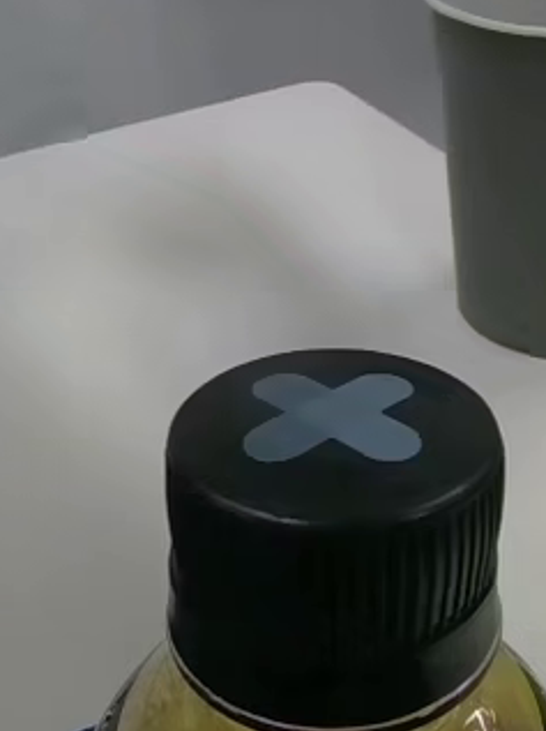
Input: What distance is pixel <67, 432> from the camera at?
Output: 62.4cm
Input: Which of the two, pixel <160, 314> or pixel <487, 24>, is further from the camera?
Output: Pixel <160, 314>
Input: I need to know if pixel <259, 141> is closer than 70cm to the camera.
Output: Nope
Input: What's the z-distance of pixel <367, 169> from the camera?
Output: 91.3cm
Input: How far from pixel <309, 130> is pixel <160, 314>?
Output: 37.2cm
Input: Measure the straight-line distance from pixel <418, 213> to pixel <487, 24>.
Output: 32.6cm
